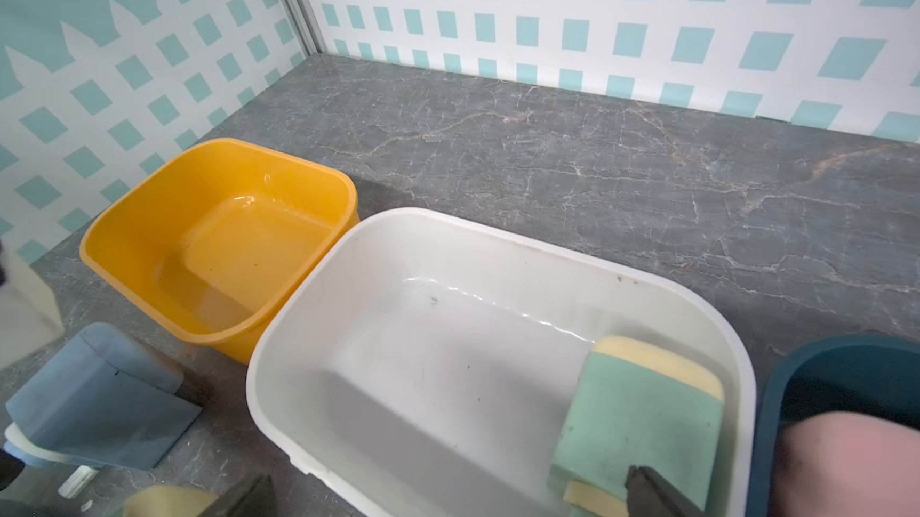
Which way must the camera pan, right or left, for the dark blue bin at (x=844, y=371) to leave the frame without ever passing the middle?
left
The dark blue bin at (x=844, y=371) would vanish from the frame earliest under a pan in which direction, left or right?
left
